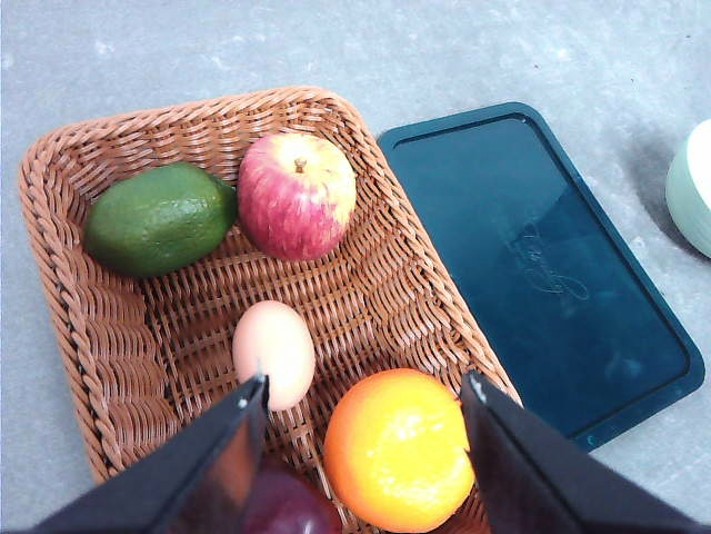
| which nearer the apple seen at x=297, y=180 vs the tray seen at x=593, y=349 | The apple |
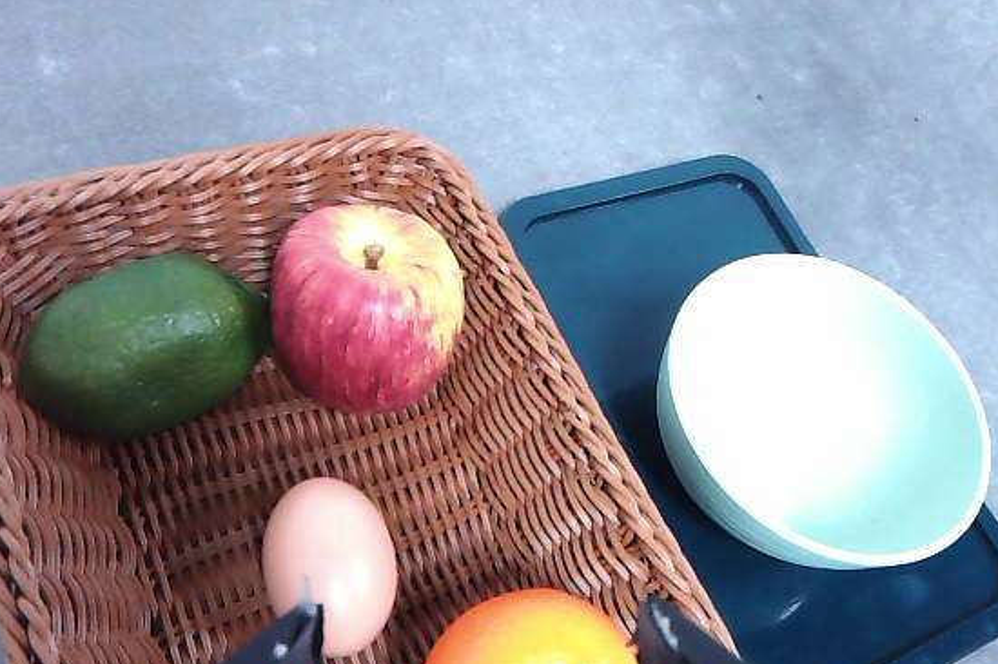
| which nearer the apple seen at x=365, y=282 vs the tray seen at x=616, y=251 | The apple |
